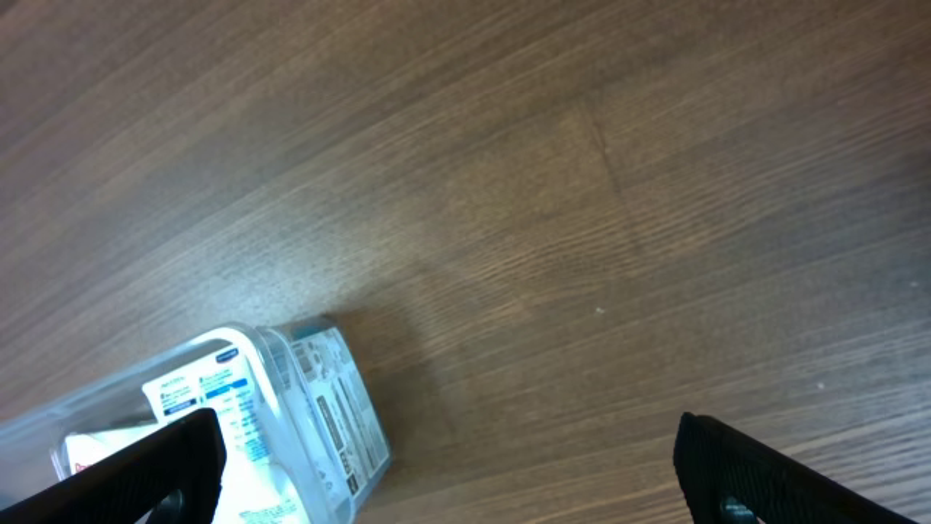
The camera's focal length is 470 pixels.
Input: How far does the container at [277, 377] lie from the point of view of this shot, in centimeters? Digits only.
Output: 24.0
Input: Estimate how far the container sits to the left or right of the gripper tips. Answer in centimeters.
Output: left 9.5
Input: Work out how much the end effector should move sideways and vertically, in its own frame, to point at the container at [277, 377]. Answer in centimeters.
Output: left 9.5, down 8.3
